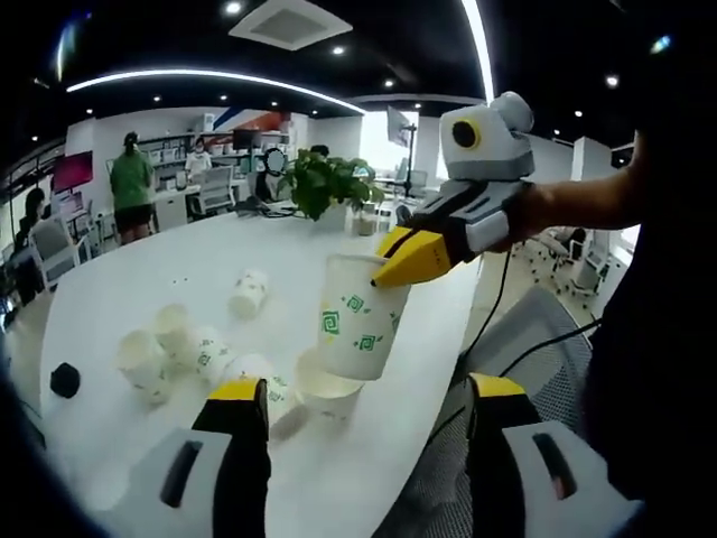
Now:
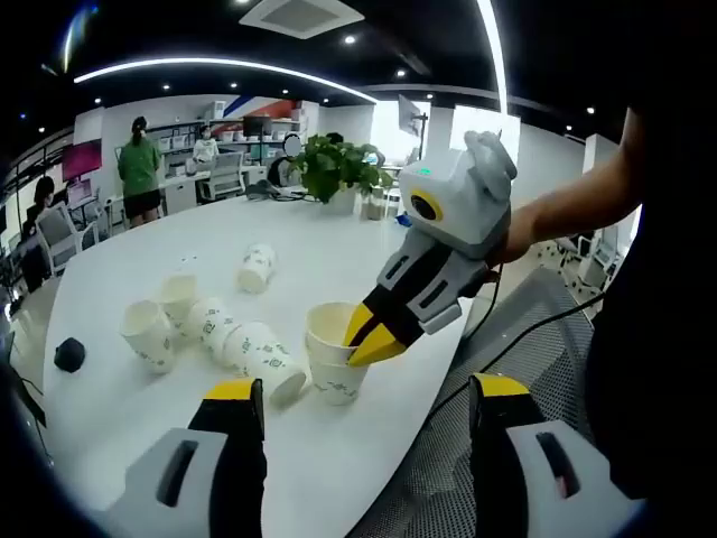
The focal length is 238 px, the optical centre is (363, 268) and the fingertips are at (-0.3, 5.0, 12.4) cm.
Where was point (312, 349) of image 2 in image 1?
[307, 379]
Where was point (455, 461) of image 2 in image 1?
[458, 477]
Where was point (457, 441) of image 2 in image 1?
[458, 458]
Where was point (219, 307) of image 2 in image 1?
[213, 337]
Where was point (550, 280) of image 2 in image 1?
[546, 299]
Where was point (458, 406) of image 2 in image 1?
[459, 427]
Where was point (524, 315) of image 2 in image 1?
[520, 336]
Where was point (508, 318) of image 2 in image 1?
[503, 340]
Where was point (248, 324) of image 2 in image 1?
[244, 356]
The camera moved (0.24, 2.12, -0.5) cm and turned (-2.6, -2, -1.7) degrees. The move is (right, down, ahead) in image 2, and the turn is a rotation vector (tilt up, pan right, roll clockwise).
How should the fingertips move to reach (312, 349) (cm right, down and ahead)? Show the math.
Same point in image 1: (307, 379)
Lens distortion: too large to triangulate
Depth ≈ 20.0 cm
Right of the camera ≈ -4.6 cm
Down from the camera ≈ 7.2 cm
From the fingertips = (right, down, depth) − fingertips = (-4.6, 7.2, 20.0) − (-0.3, 5.0, 12.4) = (-4.3, 2.2, 7.6) cm
Between the fingers? no
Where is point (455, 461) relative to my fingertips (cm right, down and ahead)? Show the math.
Same point in image 1: (458, 477)
Lens distortion: too large to triangulate
Depth ≈ 16.5 cm
Right of the camera ≈ 9.2 cm
Down from the camera ≈ 19.2 cm
From the fingertips = (right, down, depth) − fingertips = (9.2, 19.2, 16.5) − (-0.3, 5.0, 12.4) = (9.5, 14.2, 4.1) cm
Between the fingers? no
